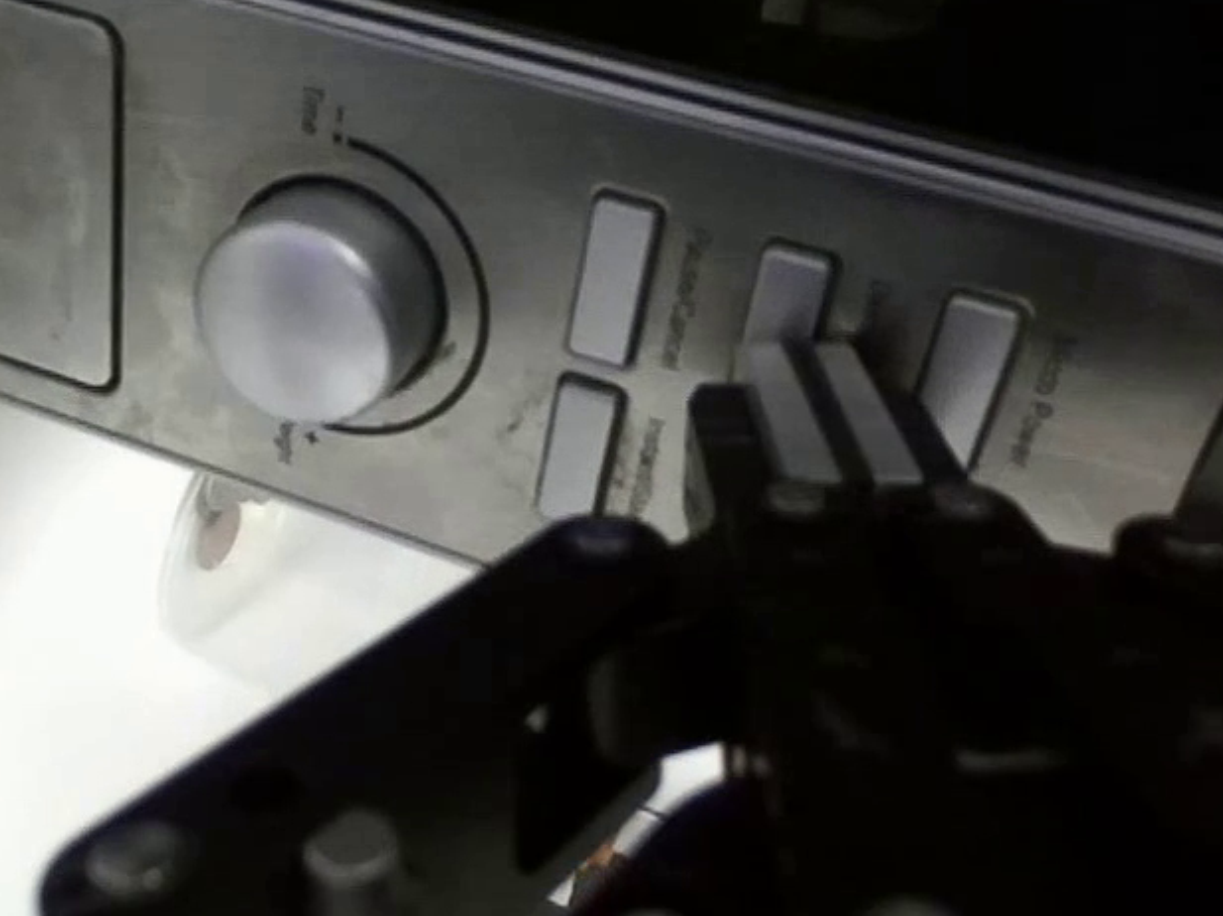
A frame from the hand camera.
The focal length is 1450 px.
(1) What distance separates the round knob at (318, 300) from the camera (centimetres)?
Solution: About 19.0 cm
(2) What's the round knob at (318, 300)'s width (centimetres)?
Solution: About 3.4 cm
